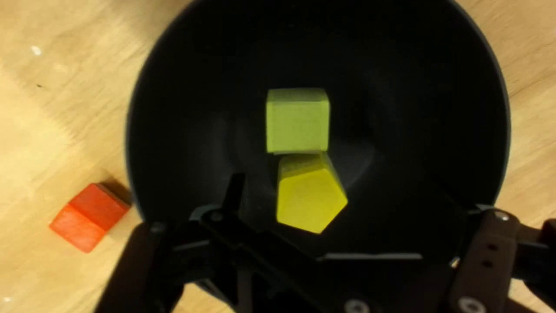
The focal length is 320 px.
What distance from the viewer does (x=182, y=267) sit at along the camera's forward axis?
4.36 inches

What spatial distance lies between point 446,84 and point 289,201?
10.3 centimetres

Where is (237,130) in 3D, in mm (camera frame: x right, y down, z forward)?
(-26, -18, 199)

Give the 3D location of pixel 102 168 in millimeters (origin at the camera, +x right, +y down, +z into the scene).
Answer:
(-120, 6, 216)

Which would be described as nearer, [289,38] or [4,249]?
[289,38]

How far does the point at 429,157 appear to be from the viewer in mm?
189

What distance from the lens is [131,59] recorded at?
195mm

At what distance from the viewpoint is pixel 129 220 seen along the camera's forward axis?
8.97 inches

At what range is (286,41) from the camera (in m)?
0.18

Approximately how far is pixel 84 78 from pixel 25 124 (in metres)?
0.05

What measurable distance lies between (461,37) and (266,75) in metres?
0.10

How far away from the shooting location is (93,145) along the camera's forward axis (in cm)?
21.2

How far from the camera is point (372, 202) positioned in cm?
20.6

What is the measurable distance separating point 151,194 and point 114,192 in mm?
76

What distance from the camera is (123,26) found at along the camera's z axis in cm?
18.9

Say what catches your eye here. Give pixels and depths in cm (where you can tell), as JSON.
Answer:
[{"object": "pale yellow-green block", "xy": [297, 126]}, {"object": "yellow five-sided block", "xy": [310, 201], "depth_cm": 15.8}]

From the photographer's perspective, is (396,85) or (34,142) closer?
(396,85)

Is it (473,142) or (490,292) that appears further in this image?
(473,142)
